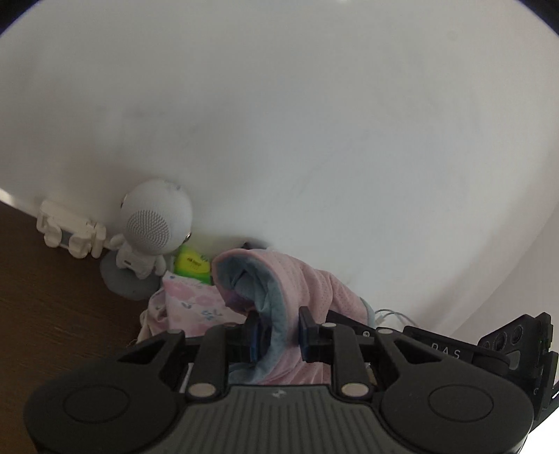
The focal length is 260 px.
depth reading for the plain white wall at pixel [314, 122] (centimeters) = 27.6
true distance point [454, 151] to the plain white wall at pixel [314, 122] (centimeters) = 27.7
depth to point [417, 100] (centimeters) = 28.1
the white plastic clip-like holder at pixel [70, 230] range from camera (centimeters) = 22.3
